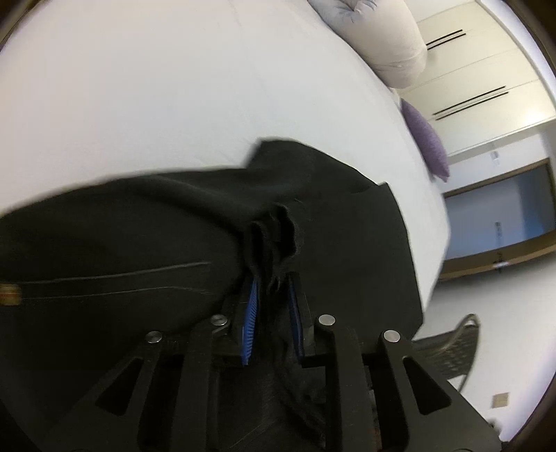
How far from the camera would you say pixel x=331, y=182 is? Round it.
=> Roughly 18 centimeters
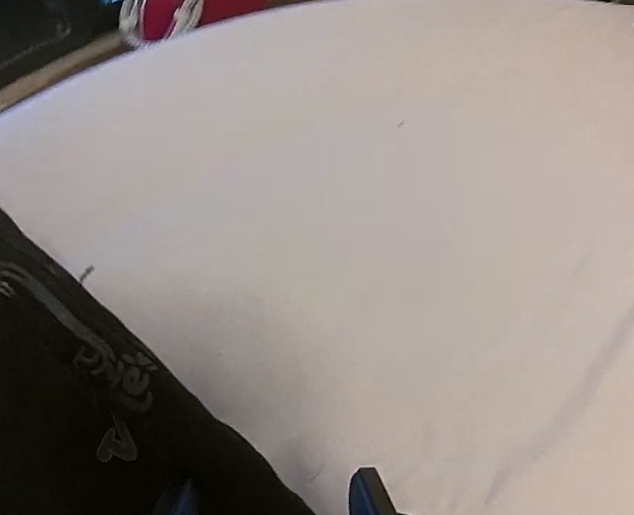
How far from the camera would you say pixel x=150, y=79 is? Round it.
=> Roughly 27 centimeters
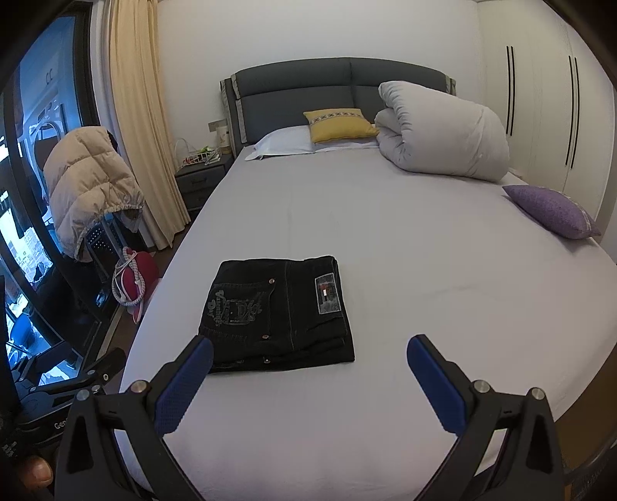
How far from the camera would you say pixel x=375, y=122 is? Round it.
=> Roughly 133 centimeters
